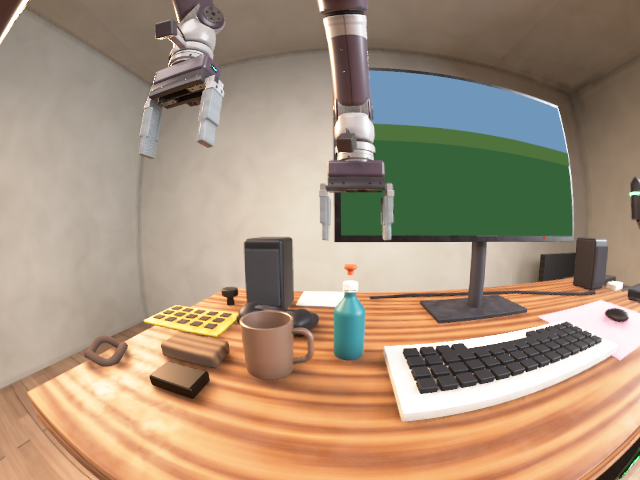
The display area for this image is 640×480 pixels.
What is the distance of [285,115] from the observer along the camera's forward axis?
6.325ft

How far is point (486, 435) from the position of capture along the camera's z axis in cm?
18.5

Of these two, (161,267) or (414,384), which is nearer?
(414,384)

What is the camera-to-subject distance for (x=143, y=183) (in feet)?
6.930

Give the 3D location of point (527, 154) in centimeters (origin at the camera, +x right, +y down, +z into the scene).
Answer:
(65.0, -26.8, 54.5)

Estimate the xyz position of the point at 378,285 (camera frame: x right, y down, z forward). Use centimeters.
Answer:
(47.3, 36.8, 192.9)

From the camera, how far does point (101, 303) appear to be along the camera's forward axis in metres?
1.581

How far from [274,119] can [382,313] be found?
1.872m

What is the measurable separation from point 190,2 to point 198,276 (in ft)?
7.250

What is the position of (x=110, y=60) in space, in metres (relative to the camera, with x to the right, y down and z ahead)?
(-2.041, -1.749, 1.300)

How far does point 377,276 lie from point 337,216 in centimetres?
140.9

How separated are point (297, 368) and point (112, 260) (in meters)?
2.385

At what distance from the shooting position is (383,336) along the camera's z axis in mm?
527

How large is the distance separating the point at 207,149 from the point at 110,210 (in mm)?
1138

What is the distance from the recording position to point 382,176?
387 mm

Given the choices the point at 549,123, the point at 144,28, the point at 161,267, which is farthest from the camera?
the point at 161,267

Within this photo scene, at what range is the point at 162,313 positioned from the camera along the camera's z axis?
0.597m

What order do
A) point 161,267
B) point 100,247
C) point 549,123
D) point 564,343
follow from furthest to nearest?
point 161,267
point 100,247
point 549,123
point 564,343

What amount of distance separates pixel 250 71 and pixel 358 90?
2233 millimetres

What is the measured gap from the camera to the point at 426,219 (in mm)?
598

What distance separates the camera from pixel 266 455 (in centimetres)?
19.7

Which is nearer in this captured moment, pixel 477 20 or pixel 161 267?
pixel 477 20

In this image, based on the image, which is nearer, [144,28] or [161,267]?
[144,28]
